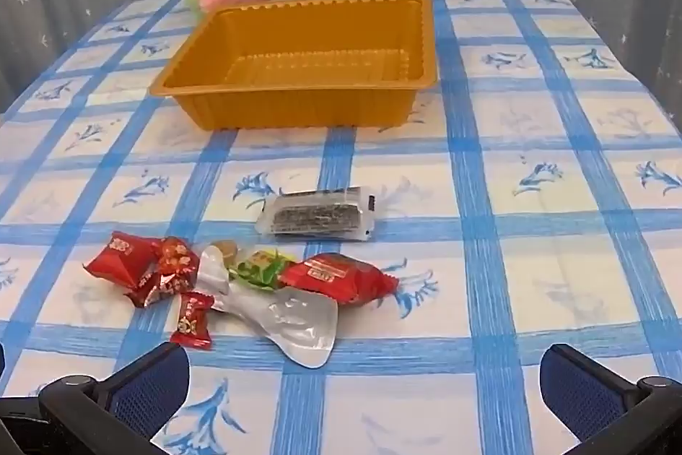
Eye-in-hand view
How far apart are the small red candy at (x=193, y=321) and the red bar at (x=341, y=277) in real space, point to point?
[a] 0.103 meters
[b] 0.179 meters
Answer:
a
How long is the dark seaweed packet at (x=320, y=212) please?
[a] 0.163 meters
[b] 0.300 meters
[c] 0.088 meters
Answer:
c
